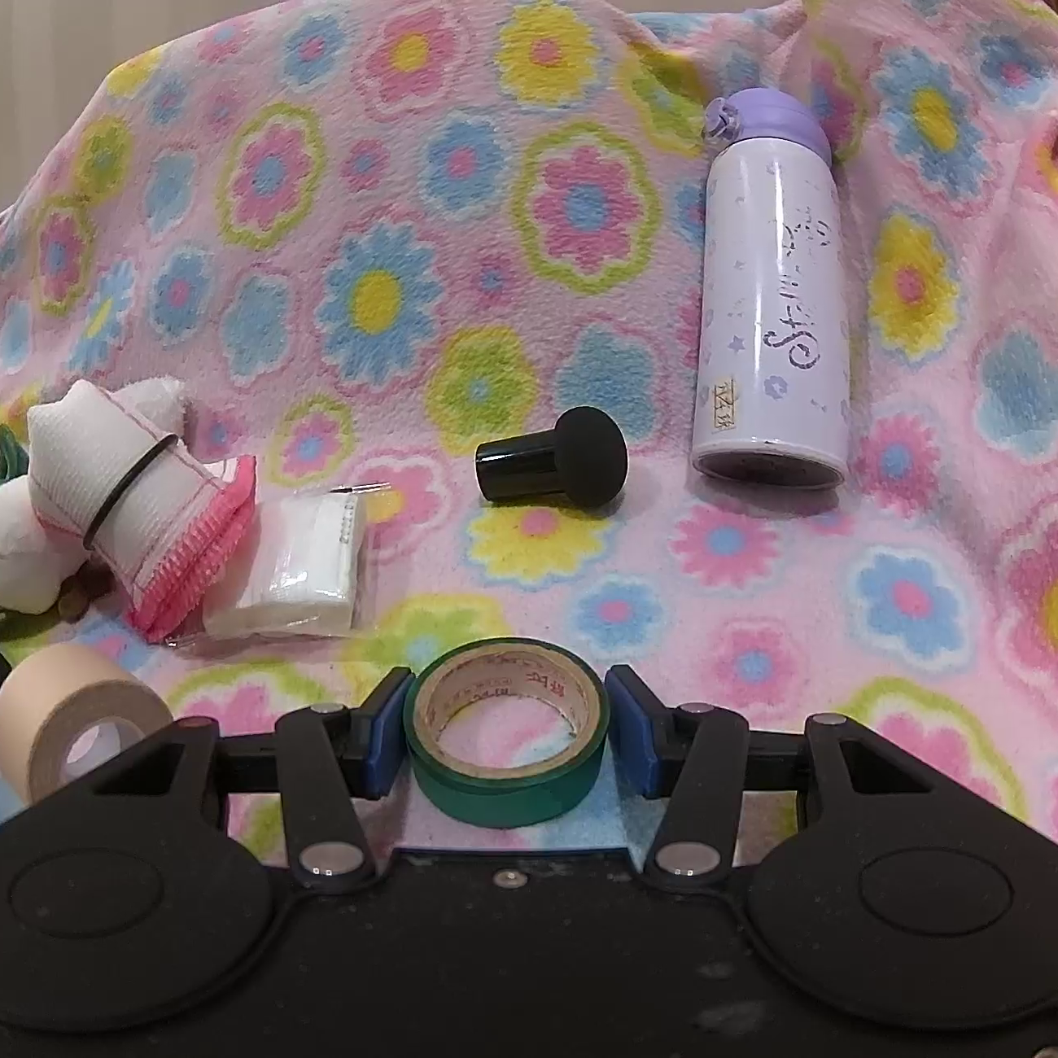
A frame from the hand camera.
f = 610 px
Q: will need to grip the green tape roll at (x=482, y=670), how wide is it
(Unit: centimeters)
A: ~4.1 cm.
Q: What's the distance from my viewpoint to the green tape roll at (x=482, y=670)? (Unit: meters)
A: ~0.139 m.
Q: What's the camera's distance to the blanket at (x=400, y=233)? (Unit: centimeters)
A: ~25.6 cm.
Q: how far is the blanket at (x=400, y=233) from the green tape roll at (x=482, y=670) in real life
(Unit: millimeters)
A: ~214 mm.
